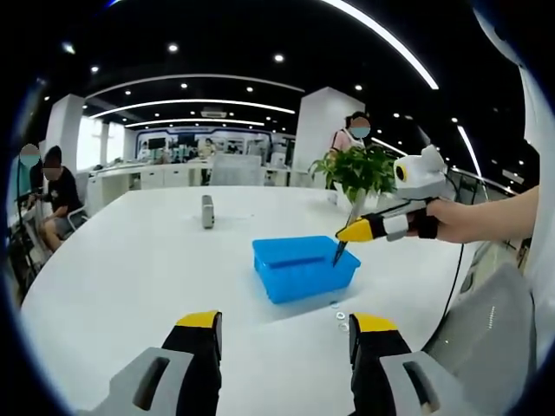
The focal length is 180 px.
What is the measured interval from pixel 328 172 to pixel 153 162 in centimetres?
504.5

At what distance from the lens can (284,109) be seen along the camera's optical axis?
4.186 m

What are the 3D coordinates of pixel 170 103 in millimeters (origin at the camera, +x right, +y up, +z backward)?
(-3101, 3240, -3289)

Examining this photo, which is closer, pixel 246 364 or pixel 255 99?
pixel 246 364

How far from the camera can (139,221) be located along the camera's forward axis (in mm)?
445

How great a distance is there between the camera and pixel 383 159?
0.682 meters

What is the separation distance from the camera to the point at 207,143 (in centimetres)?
441.3

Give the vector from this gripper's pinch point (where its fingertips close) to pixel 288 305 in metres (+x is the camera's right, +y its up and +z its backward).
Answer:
(-0.002, -0.063, -0.145)

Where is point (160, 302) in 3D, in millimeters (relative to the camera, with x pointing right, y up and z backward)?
(-191, -116, -209)

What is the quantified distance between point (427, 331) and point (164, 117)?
6367 millimetres

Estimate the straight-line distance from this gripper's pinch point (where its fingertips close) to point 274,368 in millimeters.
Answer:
112

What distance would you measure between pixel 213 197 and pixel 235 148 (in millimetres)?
4493

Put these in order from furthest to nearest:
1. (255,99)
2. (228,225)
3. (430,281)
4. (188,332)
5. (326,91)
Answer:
(255,99) → (326,91) → (228,225) → (430,281) → (188,332)

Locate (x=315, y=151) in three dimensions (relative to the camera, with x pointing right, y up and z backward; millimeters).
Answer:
(495, 1326, -3047)

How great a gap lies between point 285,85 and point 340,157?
3420 mm

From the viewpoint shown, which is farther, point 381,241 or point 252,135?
point 252,135

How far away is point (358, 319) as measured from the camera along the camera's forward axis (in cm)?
9.0

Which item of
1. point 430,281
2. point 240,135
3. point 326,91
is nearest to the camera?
point 430,281

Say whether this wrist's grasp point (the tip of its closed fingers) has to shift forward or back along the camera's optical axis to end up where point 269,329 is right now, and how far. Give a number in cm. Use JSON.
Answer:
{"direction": "forward", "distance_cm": 9.7}

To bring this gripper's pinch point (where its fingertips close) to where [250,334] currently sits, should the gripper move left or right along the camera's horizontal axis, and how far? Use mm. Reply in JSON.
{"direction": "left", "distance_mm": 51}

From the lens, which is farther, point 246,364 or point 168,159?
point 168,159

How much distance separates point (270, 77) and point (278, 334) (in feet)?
12.970

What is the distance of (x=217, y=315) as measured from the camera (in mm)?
95

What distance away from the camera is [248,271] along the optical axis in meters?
0.328

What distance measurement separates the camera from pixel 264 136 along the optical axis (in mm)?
4703

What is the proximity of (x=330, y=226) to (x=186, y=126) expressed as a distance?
5494mm

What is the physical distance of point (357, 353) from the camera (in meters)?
0.068
